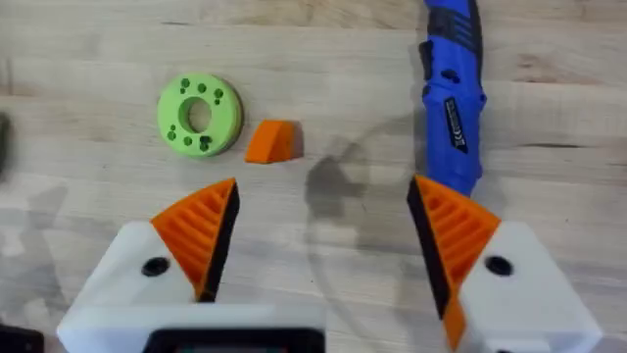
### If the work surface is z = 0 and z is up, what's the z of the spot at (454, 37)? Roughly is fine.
36mm

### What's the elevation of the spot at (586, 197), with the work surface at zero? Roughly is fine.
0mm

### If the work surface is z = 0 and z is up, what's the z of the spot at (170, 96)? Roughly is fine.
20mm

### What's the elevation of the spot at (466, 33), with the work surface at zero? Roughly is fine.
35mm

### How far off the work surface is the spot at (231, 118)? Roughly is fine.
21mm

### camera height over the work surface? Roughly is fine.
368mm

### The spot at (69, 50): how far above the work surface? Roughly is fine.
0mm

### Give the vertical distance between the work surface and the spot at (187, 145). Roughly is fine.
17mm

